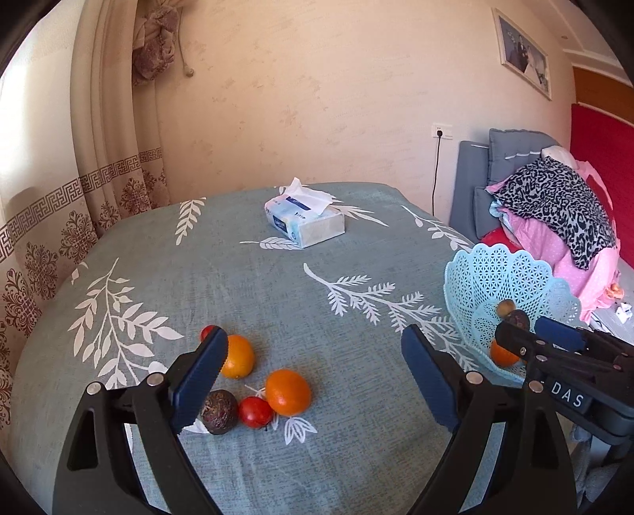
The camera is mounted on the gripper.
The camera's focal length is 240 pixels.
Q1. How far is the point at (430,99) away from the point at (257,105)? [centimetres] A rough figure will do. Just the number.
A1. 96

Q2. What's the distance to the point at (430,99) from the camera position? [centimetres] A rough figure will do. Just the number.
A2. 106

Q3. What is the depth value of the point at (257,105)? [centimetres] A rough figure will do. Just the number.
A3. 91

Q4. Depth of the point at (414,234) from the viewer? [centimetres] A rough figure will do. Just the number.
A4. 42

